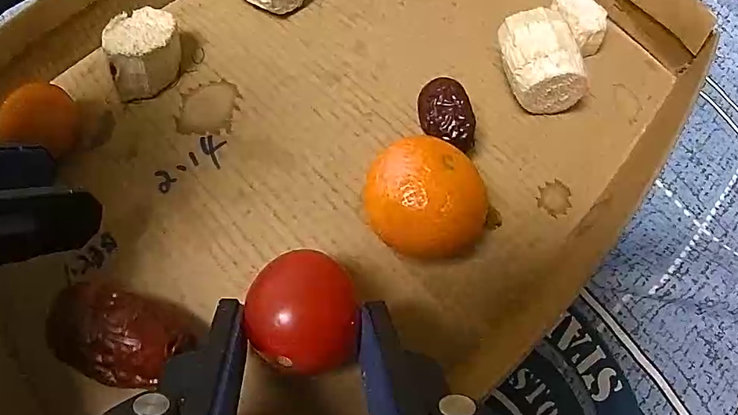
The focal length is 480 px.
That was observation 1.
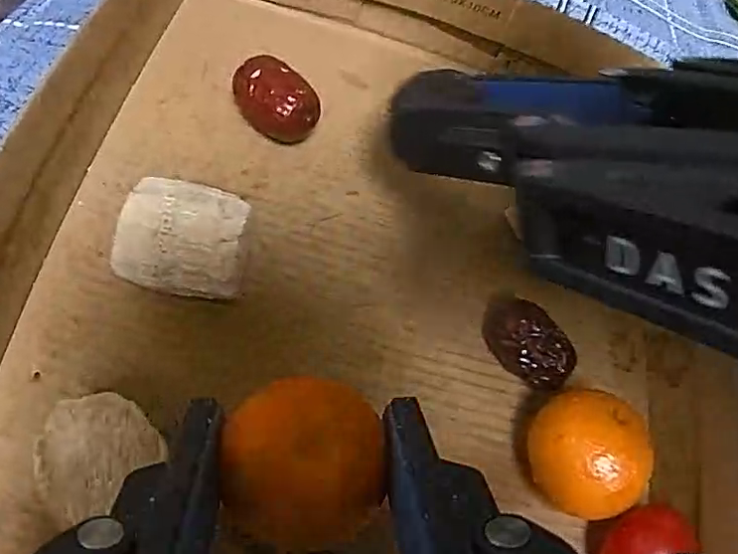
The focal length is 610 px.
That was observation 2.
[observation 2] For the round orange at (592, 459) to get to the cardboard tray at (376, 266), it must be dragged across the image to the left.
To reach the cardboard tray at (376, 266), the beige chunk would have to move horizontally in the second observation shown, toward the right.
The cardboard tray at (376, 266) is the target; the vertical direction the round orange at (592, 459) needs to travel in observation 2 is up.
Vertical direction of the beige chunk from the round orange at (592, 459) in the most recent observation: up
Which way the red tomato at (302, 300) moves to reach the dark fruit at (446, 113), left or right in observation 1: right.
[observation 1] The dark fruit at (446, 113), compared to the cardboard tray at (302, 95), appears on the right side in the image.
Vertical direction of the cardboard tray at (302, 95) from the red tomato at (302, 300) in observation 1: up
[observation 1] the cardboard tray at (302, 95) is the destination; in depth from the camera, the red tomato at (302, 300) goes farther
